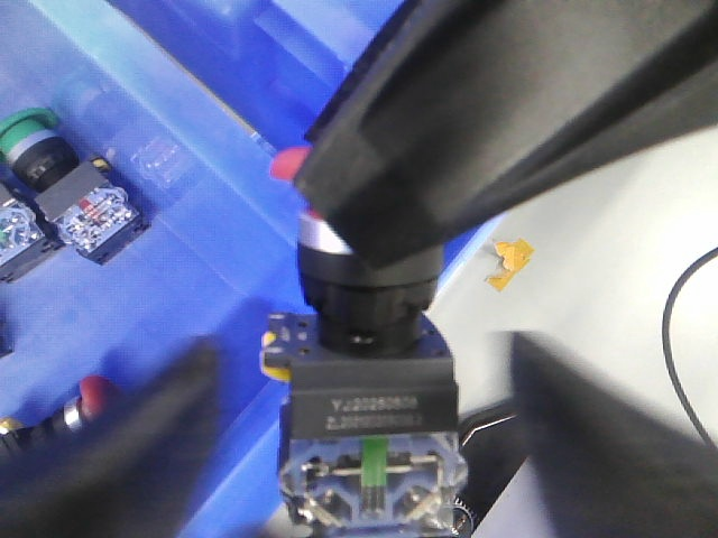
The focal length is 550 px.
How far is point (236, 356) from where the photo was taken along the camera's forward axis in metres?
0.282

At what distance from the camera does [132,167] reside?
242 mm

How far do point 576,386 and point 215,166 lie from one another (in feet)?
0.350

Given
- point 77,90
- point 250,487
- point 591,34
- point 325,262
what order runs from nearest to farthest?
point 591,34
point 325,262
point 250,487
point 77,90

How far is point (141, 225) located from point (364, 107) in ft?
0.776

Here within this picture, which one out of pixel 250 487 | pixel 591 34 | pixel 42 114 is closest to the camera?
pixel 591 34

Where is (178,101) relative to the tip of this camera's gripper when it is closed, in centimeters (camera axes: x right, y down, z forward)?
(-5.0, -7.3, 3.8)

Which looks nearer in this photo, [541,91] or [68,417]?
[541,91]

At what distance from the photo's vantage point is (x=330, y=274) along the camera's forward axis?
3.96 inches

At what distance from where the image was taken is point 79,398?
0.245 m

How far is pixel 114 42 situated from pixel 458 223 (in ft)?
0.413

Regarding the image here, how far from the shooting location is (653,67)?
0.203 ft

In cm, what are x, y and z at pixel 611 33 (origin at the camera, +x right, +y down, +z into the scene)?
(2.7, -2.3, 6.1)

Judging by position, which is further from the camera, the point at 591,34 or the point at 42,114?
the point at 42,114

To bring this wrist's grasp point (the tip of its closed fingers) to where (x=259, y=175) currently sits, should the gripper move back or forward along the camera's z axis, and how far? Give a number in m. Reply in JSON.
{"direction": "forward", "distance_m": 0.037}

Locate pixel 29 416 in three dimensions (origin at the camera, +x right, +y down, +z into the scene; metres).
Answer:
(-0.154, 0.080, 0.261)

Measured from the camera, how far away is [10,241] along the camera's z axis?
0.253 m

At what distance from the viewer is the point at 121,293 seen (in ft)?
0.915

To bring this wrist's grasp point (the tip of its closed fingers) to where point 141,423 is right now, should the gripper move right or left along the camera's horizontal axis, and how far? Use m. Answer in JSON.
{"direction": "left", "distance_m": 0.030}

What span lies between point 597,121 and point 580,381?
0.150 ft

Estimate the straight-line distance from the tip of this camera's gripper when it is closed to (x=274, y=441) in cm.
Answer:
4.2

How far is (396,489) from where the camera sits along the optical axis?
10.3 centimetres

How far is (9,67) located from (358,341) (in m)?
0.273

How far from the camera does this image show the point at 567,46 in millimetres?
62

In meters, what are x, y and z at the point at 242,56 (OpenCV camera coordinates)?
(-0.045, -0.073, 0.215)

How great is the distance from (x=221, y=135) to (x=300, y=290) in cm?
8.0

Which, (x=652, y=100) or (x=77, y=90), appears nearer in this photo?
(x=652, y=100)
